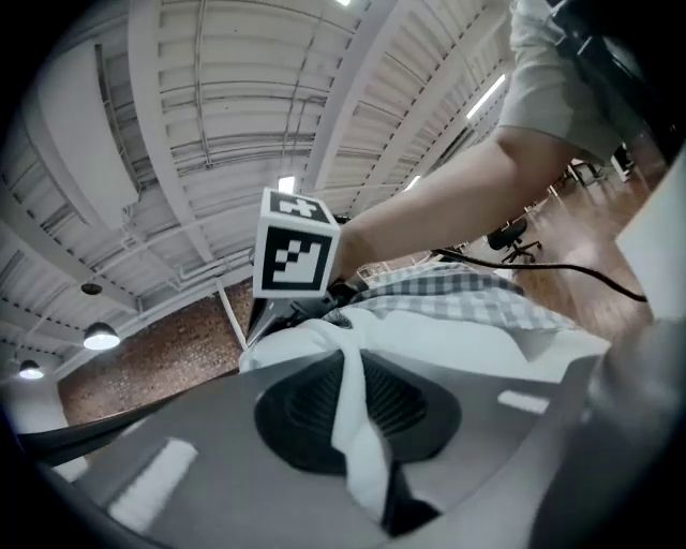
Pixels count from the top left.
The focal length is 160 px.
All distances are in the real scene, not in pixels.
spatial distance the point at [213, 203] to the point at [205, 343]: 2.3 m
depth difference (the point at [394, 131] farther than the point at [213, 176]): 0.9 m
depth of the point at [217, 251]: 2.6 m
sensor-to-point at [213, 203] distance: 1.8 m
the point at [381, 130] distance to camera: 2.3 m
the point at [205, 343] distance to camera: 2.1 m
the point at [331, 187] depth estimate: 3.0 m
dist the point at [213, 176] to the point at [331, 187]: 2.1 m
